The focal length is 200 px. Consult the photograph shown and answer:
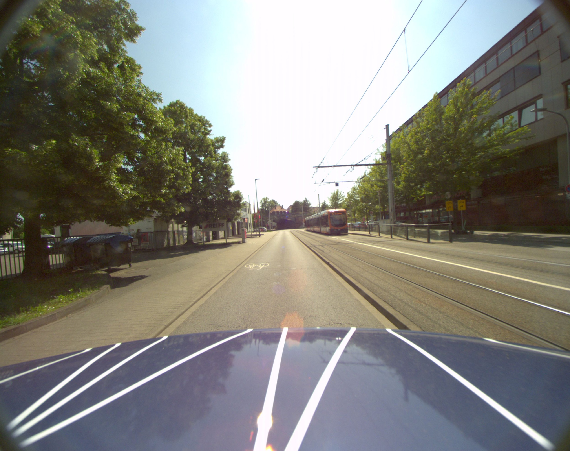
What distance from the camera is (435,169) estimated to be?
51.2ft

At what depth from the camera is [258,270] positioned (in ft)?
25.6

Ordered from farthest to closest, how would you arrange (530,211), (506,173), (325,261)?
(506,173) → (530,211) → (325,261)

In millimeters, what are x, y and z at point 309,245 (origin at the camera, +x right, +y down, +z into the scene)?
(1871, 1378, 15806)

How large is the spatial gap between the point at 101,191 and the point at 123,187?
1.13 metres

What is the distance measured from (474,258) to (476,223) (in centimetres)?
1911

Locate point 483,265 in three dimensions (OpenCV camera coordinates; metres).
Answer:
(6.10, 1.17, 6.20)

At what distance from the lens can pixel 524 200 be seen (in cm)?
1657

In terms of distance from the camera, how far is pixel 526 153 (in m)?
18.2

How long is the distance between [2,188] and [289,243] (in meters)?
16.5

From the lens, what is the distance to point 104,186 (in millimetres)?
4706

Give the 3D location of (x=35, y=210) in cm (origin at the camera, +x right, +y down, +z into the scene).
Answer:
(-552, -37, 441)

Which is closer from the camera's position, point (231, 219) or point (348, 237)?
point (231, 219)

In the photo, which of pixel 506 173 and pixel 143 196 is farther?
pixel 506 173

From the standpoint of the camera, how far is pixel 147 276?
7.19 metres

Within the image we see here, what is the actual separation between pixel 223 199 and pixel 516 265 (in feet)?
56.1

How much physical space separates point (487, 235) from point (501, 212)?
472cm

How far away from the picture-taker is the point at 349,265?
24.3 ft

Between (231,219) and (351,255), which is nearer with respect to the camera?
(351,255)

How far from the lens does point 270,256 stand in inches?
449

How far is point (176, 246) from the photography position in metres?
19.0

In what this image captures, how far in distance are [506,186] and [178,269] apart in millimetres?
29696

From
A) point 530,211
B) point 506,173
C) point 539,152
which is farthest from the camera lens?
point 506,173
